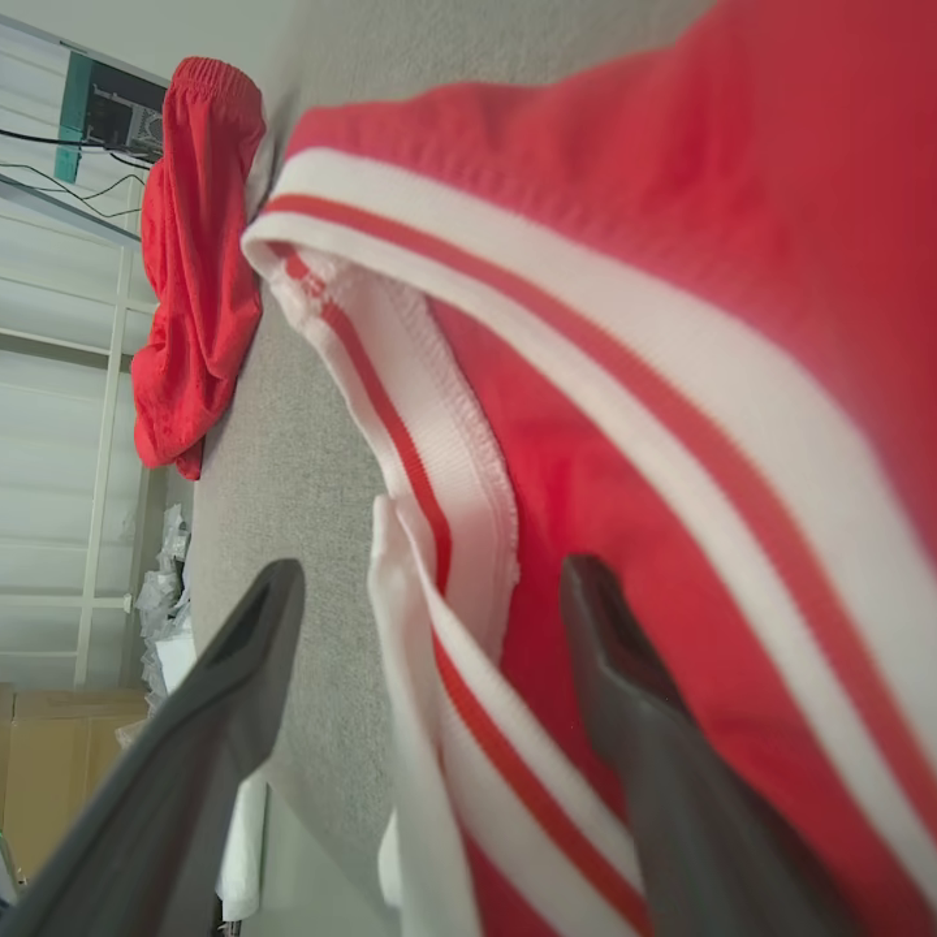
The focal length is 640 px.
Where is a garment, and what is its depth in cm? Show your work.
Location: (185, 368)
Edge pixels: (187, 476), (213, 59)
Size in the image = √((213 − 187)² + (476 − 59)²) = 418 px
Actual size ≈ 23.9 cm
Distance = focal length × actual size ÷ size in the image = 640 × 23.9 ÷ 418 = 36.6 cm
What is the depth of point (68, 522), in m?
2.345
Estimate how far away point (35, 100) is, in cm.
201.8
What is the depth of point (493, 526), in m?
0.114
